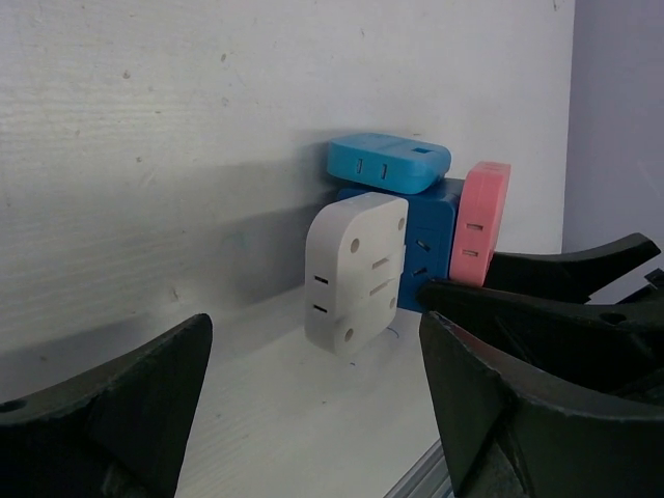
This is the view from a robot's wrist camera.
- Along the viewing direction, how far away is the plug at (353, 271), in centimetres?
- 16.0 centimetres
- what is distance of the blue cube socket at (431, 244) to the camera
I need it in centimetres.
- 19.0 centimetres
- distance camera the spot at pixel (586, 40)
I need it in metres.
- 0.579 metres
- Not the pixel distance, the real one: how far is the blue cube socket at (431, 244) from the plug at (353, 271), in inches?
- 2.0 inches
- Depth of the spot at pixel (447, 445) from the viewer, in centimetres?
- 12.0 centimetres
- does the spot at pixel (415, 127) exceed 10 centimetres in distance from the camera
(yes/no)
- yes
